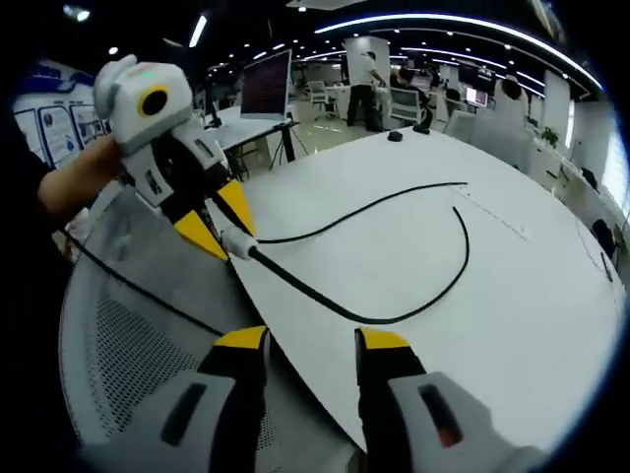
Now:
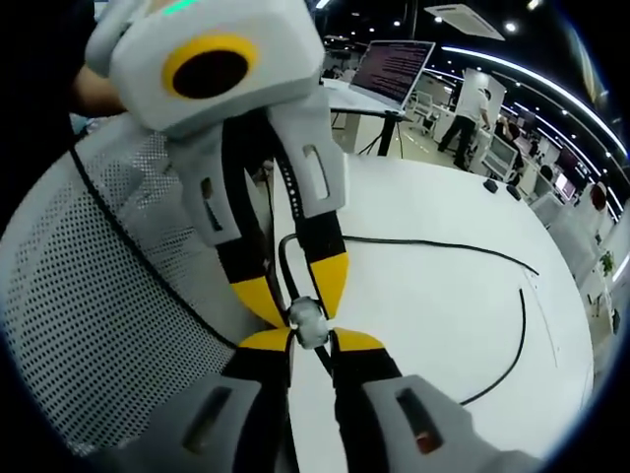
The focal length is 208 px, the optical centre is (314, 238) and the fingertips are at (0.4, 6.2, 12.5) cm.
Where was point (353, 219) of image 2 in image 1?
[285, 224]
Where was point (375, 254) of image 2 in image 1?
[312, 241]
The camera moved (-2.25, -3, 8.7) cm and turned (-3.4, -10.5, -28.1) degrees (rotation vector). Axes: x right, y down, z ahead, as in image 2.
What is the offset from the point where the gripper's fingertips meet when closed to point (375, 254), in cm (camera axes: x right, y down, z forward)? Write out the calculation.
In image 1: (312, 241)
Lens distortion: too large to triangulate
Depth ≈ 30.1 cm
Right of the camera ≈ 9.1 cm
Down from the camera ≈ 2.4 cm
Offset = (right, down, depth) - fingertips = (9.1, 2.4, 30.1) - (0.4, 6.2, 12.5) = (8.7, -3.8, 17.6) cm
If I closed now, would that point be between the fingertips? no
